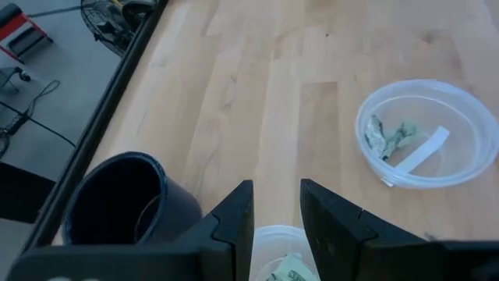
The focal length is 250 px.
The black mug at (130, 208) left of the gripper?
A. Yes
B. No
A
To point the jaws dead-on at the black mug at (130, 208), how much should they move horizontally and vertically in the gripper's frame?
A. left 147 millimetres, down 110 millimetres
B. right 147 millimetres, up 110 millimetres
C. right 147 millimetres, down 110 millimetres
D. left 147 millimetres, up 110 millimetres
A
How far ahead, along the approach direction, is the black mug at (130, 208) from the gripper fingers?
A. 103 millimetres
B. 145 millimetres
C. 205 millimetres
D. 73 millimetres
B
